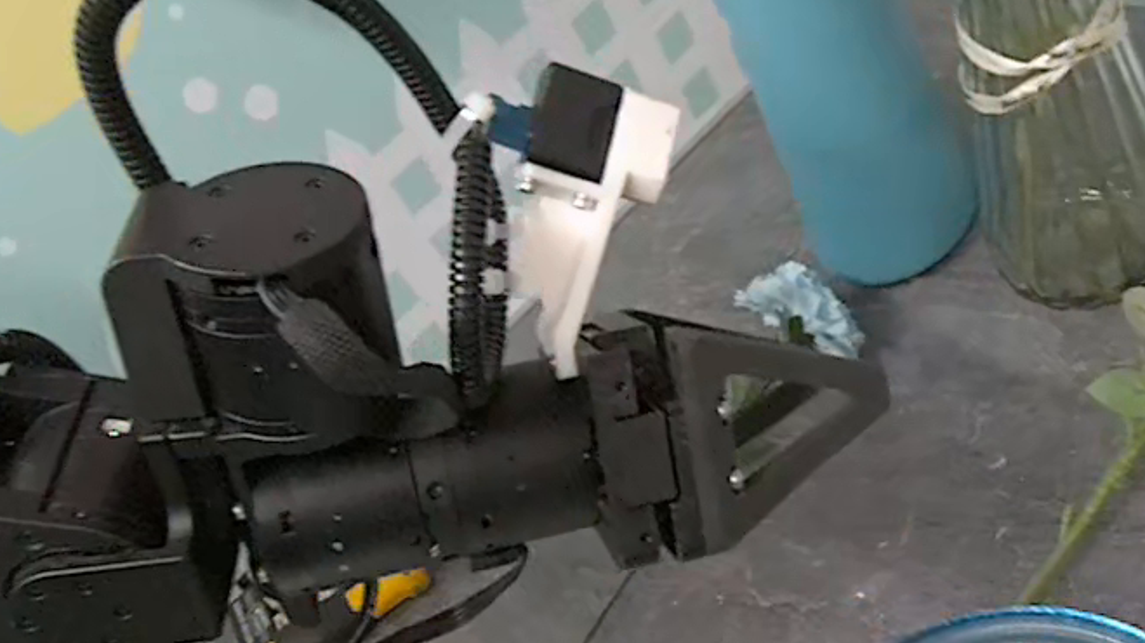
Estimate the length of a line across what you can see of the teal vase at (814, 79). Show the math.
Real span ≈ 8.8 cm
Edge pixels: (756, 102), (916, 41)
Span in pixels = √((916 − 756)² + (102 − 41)²) = 171 px
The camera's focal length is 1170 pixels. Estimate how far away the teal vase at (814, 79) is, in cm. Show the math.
Depth = focal length × real span ÷ span in pixels = 1170 × 8.8 ÷ 171 = 60.2 cm
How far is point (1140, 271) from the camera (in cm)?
59.9
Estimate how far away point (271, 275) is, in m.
0.310
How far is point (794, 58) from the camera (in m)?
0.598
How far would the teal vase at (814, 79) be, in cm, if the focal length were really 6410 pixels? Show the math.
Depth = focal length × real span ÷ span in pixels = 6410 × 8.8 ÷ 171 = 329.9 cm
